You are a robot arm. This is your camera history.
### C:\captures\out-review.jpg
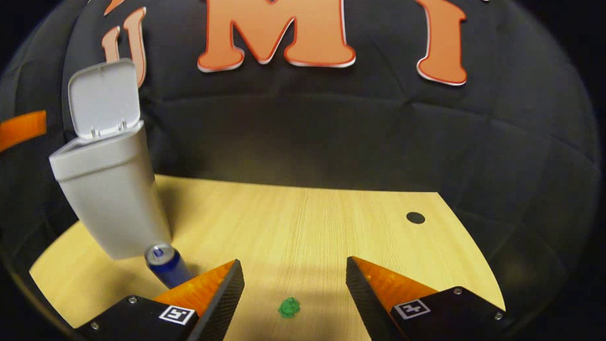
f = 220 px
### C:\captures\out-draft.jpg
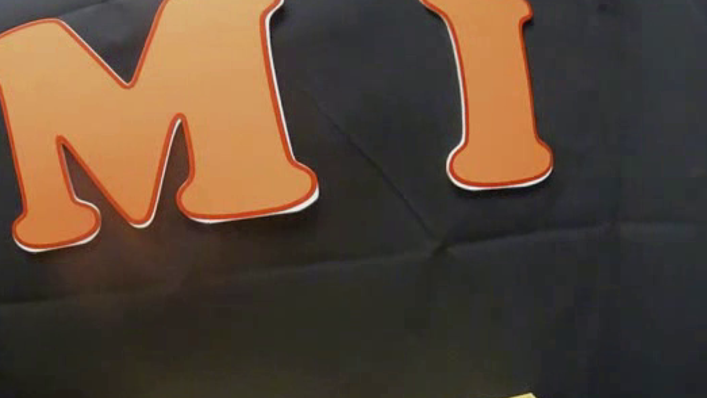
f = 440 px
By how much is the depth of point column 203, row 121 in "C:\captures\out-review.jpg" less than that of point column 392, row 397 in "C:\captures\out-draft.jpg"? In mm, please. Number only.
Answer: 155
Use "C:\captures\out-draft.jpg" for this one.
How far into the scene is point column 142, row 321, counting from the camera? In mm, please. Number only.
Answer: 545
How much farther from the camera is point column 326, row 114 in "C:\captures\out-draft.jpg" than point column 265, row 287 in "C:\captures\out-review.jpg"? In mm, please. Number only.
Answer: 275
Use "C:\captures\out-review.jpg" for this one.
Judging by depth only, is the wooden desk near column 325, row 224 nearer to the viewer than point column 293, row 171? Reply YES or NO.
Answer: YES
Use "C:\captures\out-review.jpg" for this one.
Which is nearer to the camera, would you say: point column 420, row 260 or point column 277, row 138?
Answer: point column 420, row 260
